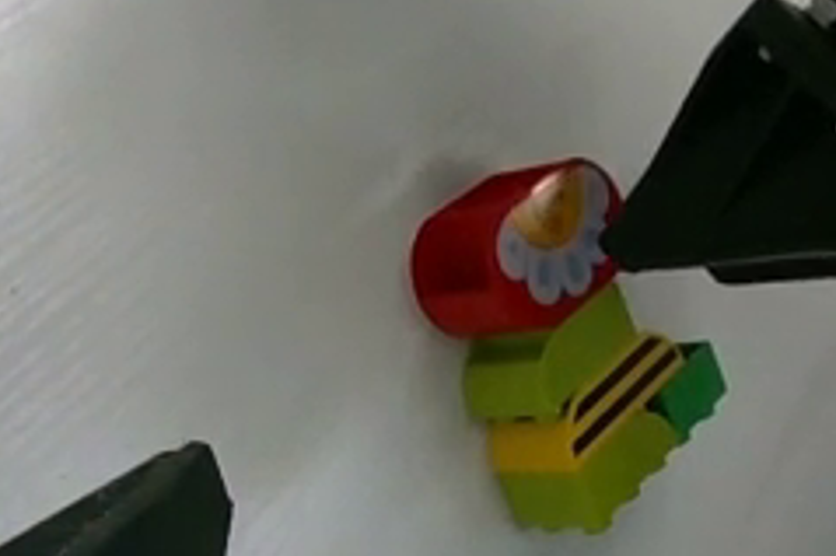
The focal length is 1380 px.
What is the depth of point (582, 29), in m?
0.457
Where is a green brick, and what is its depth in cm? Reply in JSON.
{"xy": [519, 379], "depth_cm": 38.7}
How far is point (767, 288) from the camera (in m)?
0.530
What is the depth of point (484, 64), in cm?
41.9
